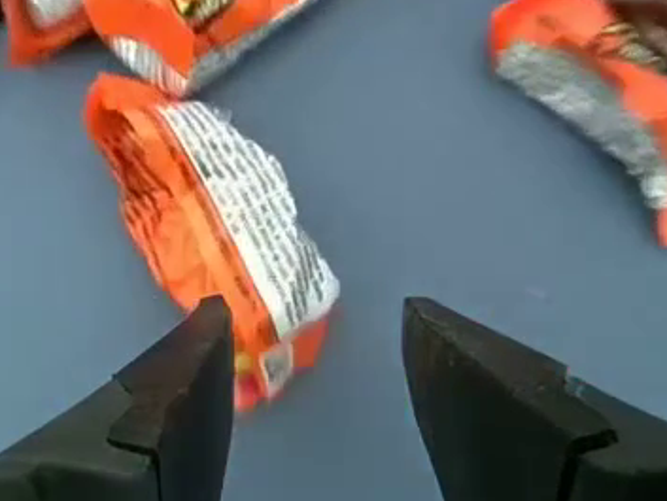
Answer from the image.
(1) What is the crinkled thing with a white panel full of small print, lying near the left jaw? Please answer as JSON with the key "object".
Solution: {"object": "wrapped snack or candy packet"}
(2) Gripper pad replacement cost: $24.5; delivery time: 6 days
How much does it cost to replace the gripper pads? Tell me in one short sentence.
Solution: Replacing the gripper pads costs $24.5.
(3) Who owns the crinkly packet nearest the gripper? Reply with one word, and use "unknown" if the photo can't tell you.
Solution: Unknown
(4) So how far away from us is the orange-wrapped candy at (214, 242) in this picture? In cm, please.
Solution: roughly 12.4 cm
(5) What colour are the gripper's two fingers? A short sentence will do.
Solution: The gripper's fingers are black.
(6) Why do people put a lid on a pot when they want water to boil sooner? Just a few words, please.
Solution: It keeps the heat in
